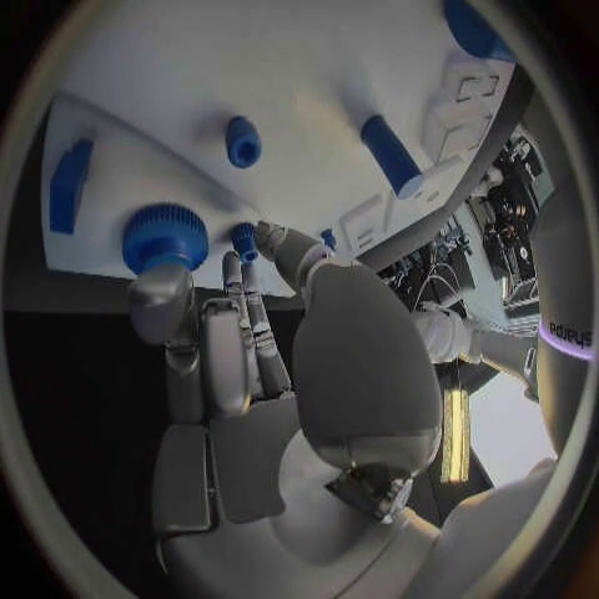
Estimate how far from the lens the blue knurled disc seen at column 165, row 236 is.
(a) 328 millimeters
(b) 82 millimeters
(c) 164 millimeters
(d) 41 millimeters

b

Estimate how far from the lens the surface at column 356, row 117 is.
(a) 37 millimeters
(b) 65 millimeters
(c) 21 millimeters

b

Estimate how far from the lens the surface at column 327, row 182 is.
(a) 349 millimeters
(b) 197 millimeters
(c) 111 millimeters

c

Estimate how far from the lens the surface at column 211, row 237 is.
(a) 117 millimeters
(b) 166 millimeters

a

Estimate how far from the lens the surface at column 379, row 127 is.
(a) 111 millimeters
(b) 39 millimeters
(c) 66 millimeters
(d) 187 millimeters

c

